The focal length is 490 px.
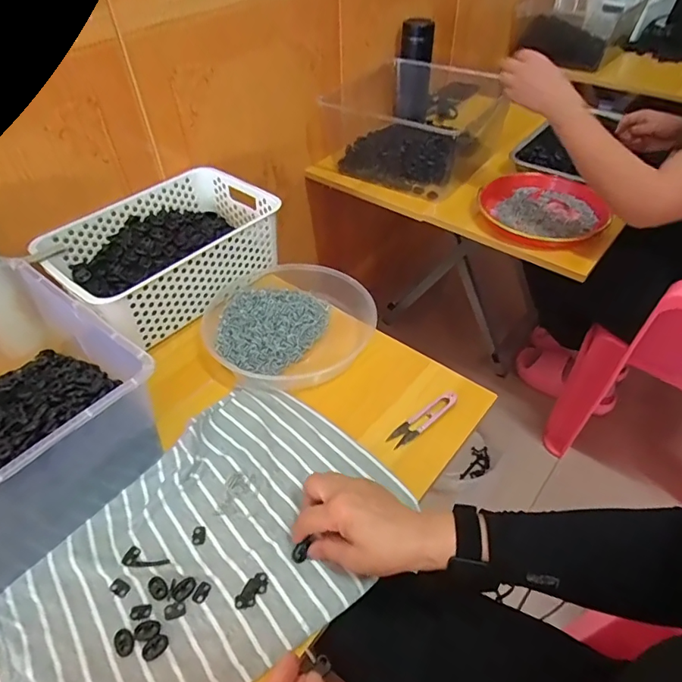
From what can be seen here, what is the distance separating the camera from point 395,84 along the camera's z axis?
1120 millimetres

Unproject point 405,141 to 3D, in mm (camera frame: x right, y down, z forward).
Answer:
(132, -412, 1005)

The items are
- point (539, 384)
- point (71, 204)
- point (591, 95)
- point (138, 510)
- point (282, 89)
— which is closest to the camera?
point (138, 510)

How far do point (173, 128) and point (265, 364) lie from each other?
432 mm

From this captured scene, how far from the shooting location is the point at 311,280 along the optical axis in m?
0.74

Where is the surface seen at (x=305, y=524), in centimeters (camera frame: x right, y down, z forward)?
(-3.3, 16.9, 45.0)

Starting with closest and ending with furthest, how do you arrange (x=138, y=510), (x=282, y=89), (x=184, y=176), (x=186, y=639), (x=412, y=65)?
(x=186, y=639) → (x=138, y=510) → (x=184, y=176) → (x=282, y=89) → (x=412, y=65)

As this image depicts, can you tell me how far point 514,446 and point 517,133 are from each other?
2.355 feet

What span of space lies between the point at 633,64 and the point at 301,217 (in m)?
1.36

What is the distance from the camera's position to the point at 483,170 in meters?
0.97

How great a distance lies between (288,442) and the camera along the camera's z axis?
564 mm

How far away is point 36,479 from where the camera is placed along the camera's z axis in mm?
490

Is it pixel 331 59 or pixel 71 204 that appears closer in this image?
pixel 71 204

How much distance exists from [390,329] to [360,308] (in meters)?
0.73

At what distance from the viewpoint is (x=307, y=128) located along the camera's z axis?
1.00 metres

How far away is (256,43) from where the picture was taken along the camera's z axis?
2.674ft

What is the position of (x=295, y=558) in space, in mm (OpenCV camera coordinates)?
(-44, 209, 467)

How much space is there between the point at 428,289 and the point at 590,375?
43.9 cm

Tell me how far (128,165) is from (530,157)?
30.95 inches

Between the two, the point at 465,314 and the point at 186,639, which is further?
the point at 465,314

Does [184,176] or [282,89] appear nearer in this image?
[184,176]

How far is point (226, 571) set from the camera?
1.518 feet

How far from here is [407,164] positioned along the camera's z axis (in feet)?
3.28
